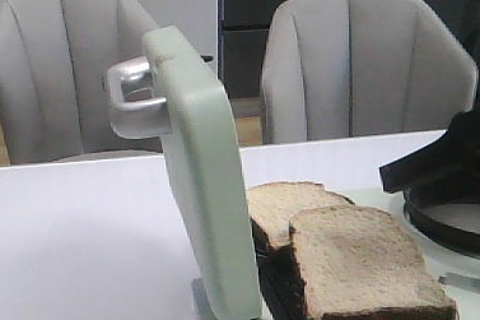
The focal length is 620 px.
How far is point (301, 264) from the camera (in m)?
0.490
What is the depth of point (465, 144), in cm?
42.3
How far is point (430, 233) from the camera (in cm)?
56.9
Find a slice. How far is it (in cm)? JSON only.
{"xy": [366, 278], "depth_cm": 47.5}
